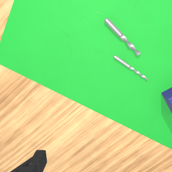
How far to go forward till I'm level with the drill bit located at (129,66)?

about 17.1 centimeters

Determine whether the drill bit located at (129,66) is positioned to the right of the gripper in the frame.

yes

